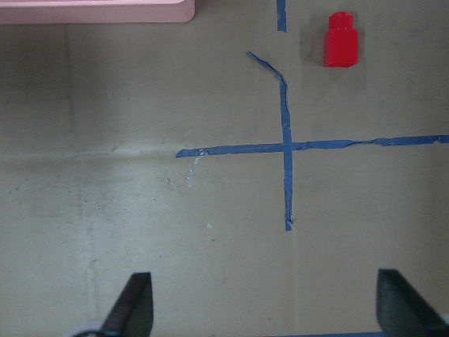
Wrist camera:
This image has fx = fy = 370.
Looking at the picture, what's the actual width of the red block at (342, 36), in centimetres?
My estimate is 3.5 centimetres.
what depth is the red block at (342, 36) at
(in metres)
The red block at (342, 36) sits about 0.397 metres away.
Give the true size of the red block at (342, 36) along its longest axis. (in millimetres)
Maybe 59 millimetres.
